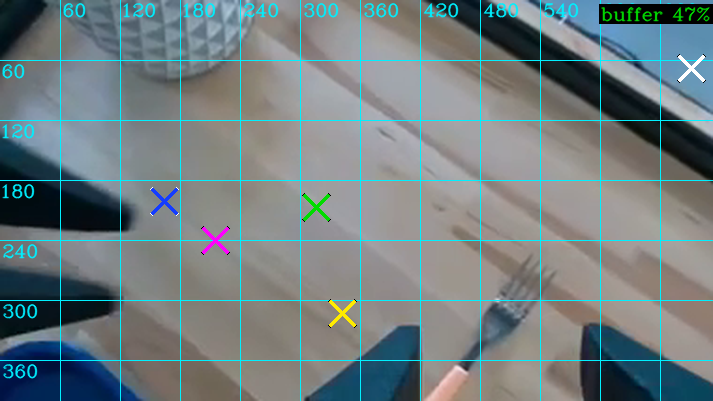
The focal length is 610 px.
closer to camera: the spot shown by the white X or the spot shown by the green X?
The spot shown by the green X.
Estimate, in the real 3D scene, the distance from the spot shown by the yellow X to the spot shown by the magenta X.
Around 12 cm.
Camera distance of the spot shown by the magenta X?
Around 48 cm.
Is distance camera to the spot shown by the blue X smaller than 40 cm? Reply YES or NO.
NO.
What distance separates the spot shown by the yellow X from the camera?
Around 44 cm.
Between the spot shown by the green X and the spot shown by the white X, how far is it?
Around 116 cm.
